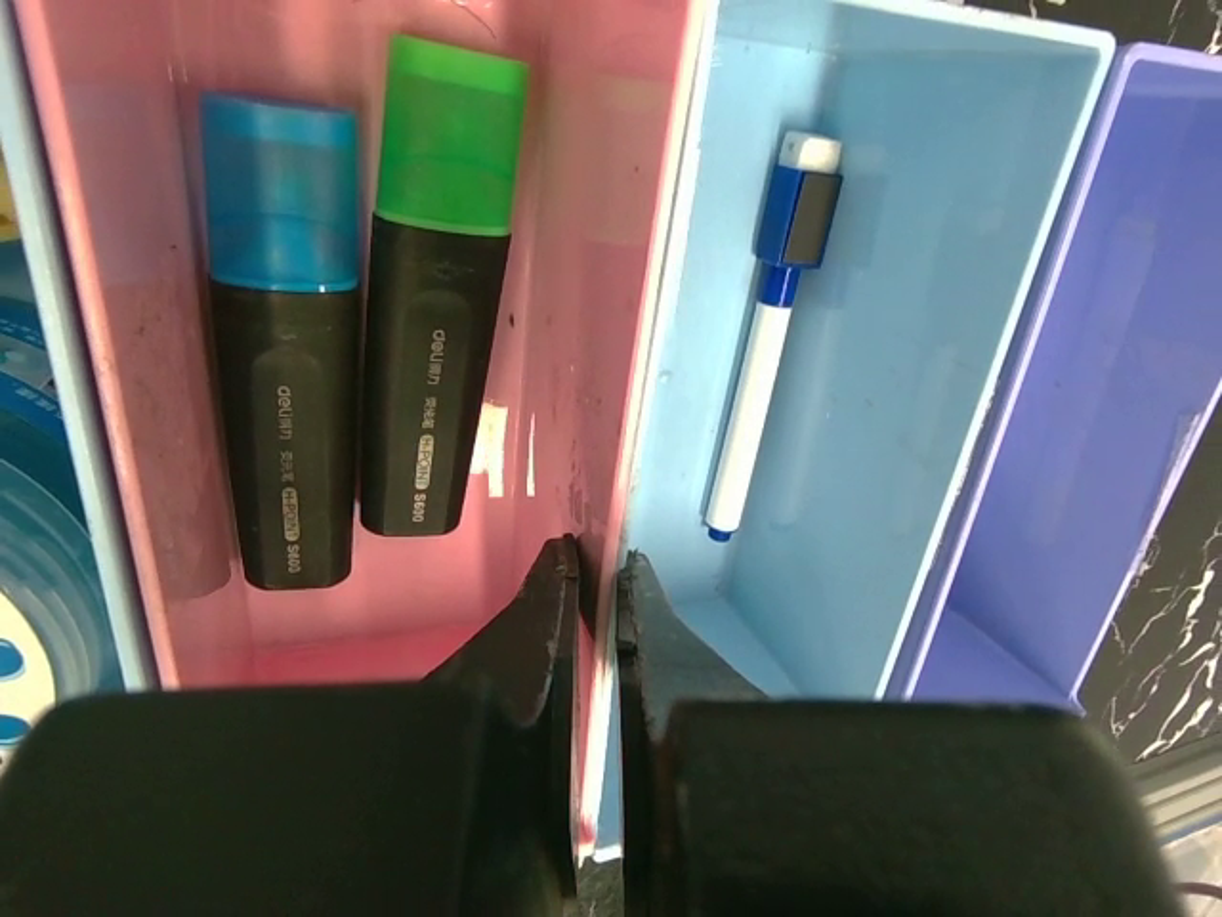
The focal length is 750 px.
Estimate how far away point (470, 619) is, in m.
0.21
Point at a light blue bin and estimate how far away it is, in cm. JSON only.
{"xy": [957, 106], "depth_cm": 15.7}
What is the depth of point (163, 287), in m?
0.12
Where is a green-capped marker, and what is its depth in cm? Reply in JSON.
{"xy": [455, 104], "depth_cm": 13.5}
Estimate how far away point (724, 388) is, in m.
0.21
